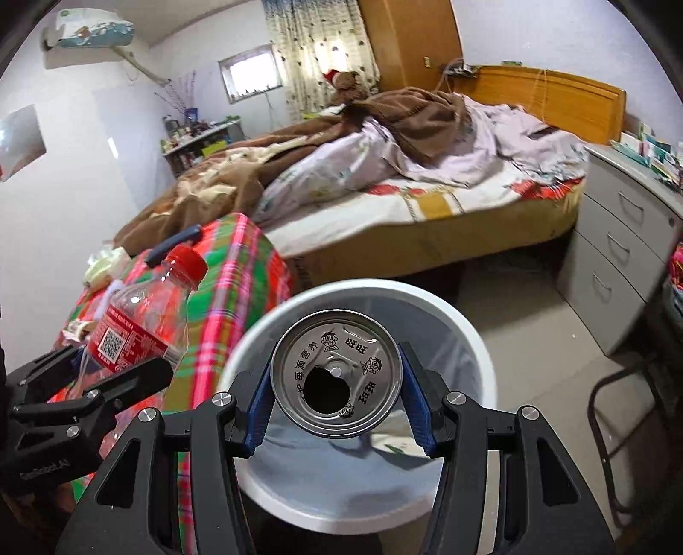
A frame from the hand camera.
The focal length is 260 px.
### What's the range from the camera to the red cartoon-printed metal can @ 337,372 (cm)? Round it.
9 cm.

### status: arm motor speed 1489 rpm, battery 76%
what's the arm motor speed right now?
the arm motor speed is 1489 rpm.

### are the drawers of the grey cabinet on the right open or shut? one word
shut

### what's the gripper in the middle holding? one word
can

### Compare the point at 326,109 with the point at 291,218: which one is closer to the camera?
The point at 291,218.

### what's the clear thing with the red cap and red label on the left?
a plastic bottle

